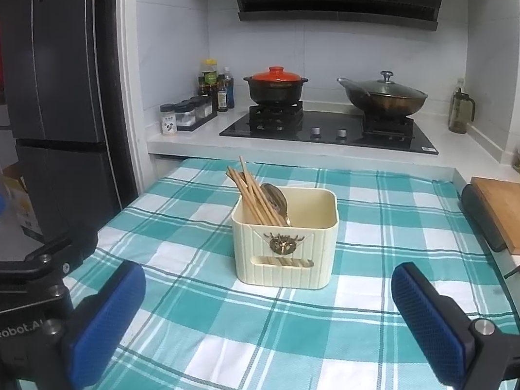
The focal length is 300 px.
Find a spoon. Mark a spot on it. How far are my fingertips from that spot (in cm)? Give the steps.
Where the fingertips would meet: at (269, 256), depth: about 12.9 cm
Spoon: at (276, 196), depth: about 52.0 cm
Ahead = object depth - fingertip depth = 52.0 - 12.9 = 39.1 cm
Right of the fingertips: about 1.5 cm
Down from the fingertips: about 0.3 cm
Distance = sqrt(ahead^2 + right^2 + down^2) = sqrt(39.1^2 + 1.5^2 + 0.3^2) = 39.1 cm
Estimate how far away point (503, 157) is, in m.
0.771
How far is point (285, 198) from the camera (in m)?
0.528
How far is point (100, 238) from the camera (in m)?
0.570
